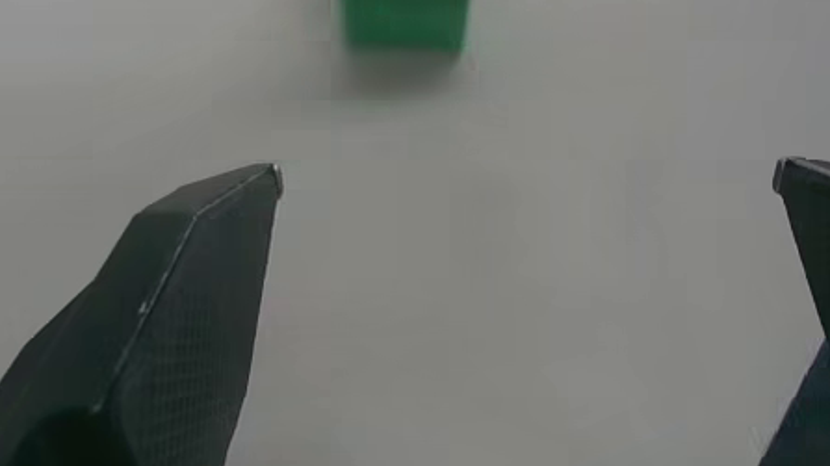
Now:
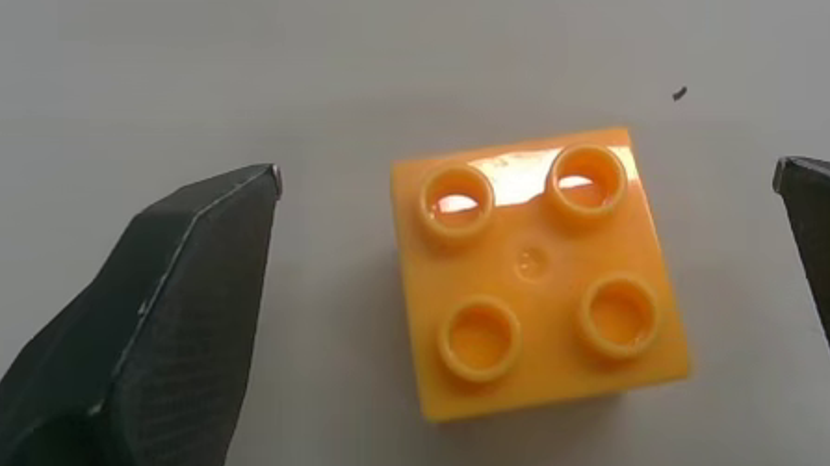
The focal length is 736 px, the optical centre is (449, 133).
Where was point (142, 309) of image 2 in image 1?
on the gripper
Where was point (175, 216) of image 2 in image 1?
on the gripper
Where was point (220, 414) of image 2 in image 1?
on the gripper
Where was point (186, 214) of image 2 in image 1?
on the gripper
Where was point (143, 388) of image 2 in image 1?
on the gripper
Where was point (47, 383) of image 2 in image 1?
on the gripper
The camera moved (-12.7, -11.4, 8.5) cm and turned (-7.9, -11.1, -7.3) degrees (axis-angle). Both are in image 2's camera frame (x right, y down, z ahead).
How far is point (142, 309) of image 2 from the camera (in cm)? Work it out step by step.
Same point in image 1: it moves with the camera, so can't triangulate
Depth ~ 6.2 cm
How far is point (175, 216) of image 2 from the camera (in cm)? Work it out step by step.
Same point in image 1: it moves with the camera, so can't triangulate
Depth ~ 7.3 cm
